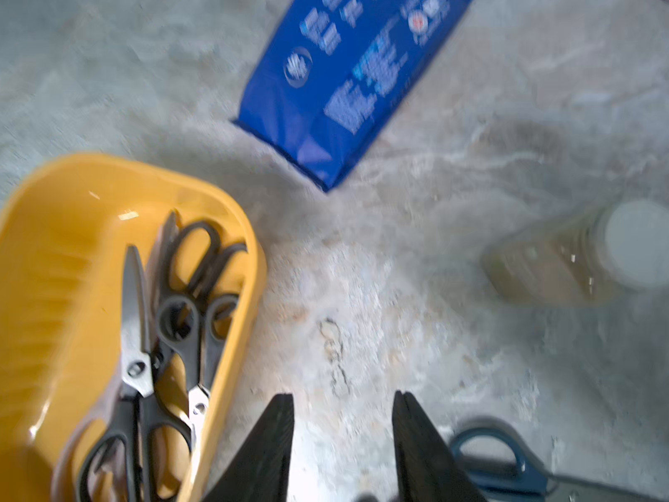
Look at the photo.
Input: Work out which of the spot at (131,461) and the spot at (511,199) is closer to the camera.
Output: spot at (131,461)
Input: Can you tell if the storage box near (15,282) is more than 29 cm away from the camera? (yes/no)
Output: No
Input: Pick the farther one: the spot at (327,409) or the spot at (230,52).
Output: spot at (230,52)
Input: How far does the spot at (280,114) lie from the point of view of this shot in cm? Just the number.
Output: 21.9
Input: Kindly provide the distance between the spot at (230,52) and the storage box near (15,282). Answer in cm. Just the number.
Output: 22.7
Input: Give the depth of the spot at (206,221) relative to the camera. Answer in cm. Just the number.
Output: 22.2
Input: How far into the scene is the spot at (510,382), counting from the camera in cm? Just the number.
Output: 21.7
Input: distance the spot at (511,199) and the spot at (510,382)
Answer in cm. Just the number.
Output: 13.6
